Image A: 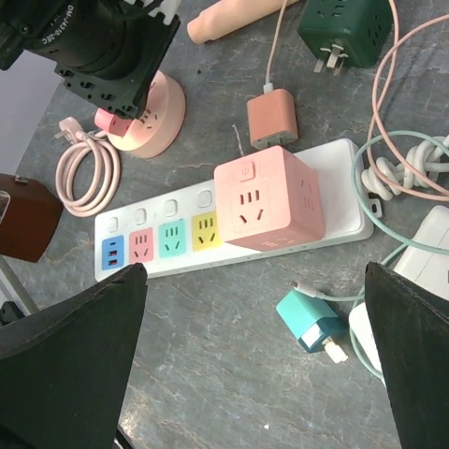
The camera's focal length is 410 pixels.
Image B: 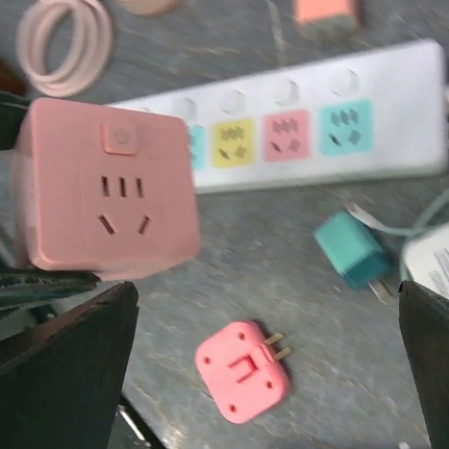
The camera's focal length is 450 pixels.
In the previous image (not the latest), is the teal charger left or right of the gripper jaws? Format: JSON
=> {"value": "right"}
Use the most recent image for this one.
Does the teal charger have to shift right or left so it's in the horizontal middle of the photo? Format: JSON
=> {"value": "left"}
